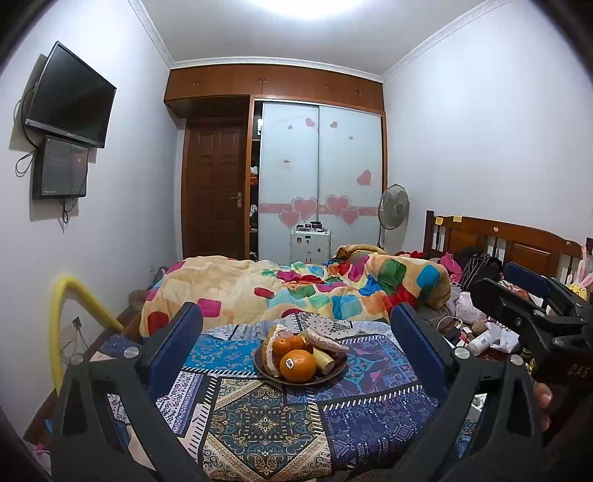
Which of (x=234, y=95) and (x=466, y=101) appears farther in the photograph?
(x=234, y=95)

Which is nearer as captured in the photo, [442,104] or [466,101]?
[466,101]

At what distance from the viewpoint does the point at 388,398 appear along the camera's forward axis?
1.017 feet

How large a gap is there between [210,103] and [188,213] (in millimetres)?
1415

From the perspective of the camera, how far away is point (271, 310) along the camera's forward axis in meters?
0.73

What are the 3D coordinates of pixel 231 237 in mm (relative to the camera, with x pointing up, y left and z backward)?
(17, 853, -2844)

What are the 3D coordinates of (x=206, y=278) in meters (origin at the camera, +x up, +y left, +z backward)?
(-0.164, 0.383, -0.894)

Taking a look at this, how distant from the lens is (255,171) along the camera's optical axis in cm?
232.0

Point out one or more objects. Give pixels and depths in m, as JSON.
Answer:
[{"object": "banana", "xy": [321, 360], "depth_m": 0.387}, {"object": "big orange", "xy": [297, 365], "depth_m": 0.355}, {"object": "patterned cloth", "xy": [259, 419], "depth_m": 0.276}]

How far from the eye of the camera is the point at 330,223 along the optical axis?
2.42m

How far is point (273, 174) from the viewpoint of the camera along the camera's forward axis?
228.7 centimetres

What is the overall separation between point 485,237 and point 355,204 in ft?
4.88

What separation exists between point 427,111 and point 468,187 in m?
0.84

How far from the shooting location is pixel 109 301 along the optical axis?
1.16 m

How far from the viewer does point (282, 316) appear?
27.78 inches

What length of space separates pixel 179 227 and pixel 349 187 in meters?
2.20

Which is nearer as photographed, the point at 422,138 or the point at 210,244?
the point at 422,138

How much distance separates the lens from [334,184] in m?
2.38
